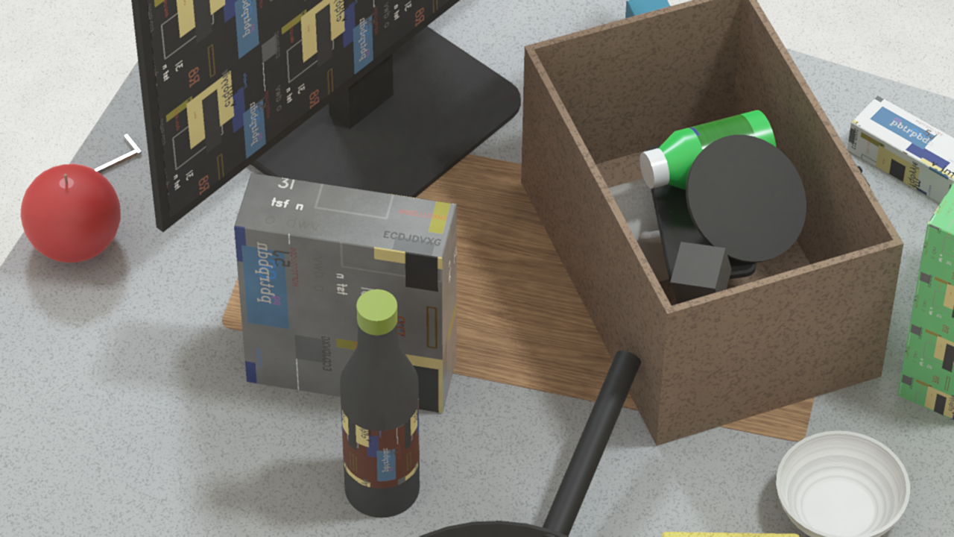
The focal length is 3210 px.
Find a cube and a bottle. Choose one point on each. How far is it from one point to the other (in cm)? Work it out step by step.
Cube: at (700, 271), depth: about 251.1 cm
Bottle: at (379, 414), depth: about 243.6 cm
Gap in the image plane: about 27.1 cm
Depth gap = 251.1 - 243.6 = 7.5 cm
Straight-line distance = sqrt(gap in the image plane^2 + depth gap^2) = sqrt(27.1^2 + 7.5^2) = 28.1 cm
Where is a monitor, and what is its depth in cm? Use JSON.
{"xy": [307, 95], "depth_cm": 268.2}
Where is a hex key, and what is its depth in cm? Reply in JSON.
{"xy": [122, 158], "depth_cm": 277.4}
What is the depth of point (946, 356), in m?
2.553
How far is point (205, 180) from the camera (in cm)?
263.0
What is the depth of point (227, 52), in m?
2.551
